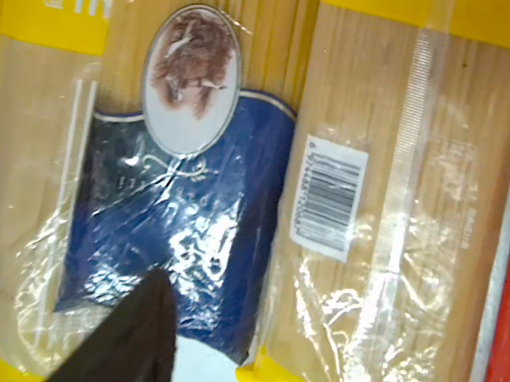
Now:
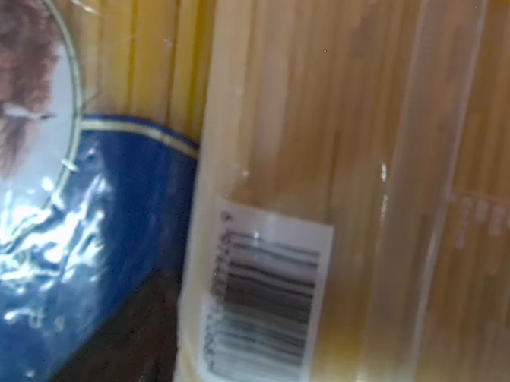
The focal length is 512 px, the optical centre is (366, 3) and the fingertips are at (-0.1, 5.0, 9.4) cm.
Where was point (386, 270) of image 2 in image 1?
[395, 178]
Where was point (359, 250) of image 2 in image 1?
[381, 167]
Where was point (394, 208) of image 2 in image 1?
[400, 144]
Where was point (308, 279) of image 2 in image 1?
[353, 181]
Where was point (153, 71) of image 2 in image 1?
[277, 67]
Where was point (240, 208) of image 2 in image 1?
[320, 141]
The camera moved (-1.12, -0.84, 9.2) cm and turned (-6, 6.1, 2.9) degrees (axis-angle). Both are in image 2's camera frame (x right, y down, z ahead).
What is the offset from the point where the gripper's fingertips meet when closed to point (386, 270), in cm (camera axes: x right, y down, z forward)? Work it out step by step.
Same point in image 1: (395, 178)
Lens distortion: small
Corrected for the turn = (395, 178) rotated by (6, -6.1, -2.9) degrees = (348, 120)
Parallax in y = 120 - 270 = -150 px
Pixels from centre = 120 - 3 = 117 px
Depth = (focal length · move down - pixels from centre · move ahead) / parallax = (512 · (-0.84) - 117 · 9.2) / (-150) = (-430.08 - 1076.4) / (-150) = -1506.48 / (-150) = 10.0 cm
Right of the camera ≈ 0.4 cm
Down from the camera ≈ 4.9 cm
Offset = (right, down, depth) - fingertips = (0.4, 4.9, 10.0) - (-0.1, 5.0, 9.4) = (0.5, -0.1, 0.6) cm
Between the fingers? maybe
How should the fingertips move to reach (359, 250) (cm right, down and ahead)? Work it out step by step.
Same point in image 1: (381, 167)
Lens distortion: small
Corrected for the turn = (381, 167) rotated by (6, -6.1, -2.9) degrees = (333, 110)
Parallax in y = 110 - 250 = -140 px
Pixels from centre = 110 - 3 = 107 px
Depth = (focal length · move down - pixels from centre · move ahead) / parallax = (512 · (-0.84) - 107 · 9.2) / (-140) = (-430.08 - 984.4) / (-140) = -1414.48 / (-140) = 10.1 cm
Right of the camera ≈ -0.1 cm
Down from the camera ≈ 4.6 cm
Offset = (right, down, depth) - fingertips = (-0.1, 4.6, 10.1) - (-0.1, 5.0, 9.4) = (0.0, -0.4, 0.7) cm
Between the fingers? maybe
